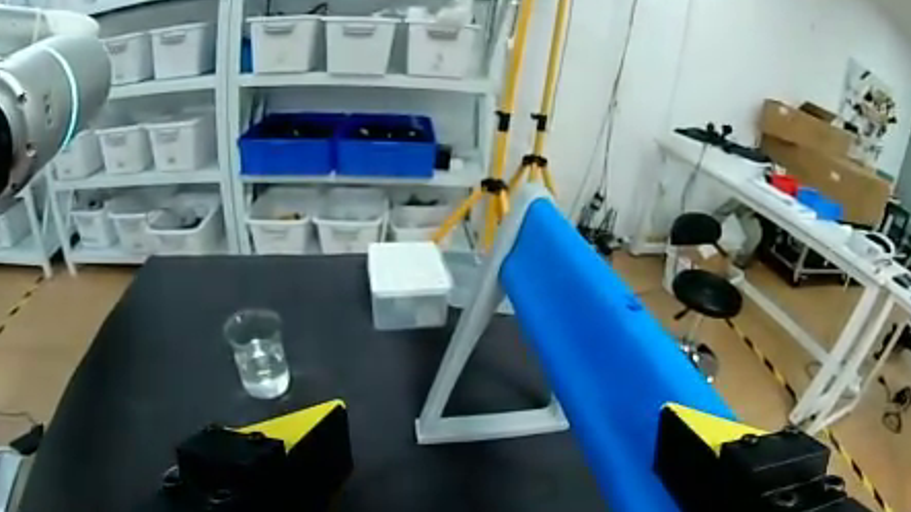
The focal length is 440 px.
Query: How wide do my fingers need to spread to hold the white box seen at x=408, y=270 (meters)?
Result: It's about 0.103 meters across.
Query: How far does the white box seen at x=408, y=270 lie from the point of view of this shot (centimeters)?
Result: Estimated at 57.7 centimeters.
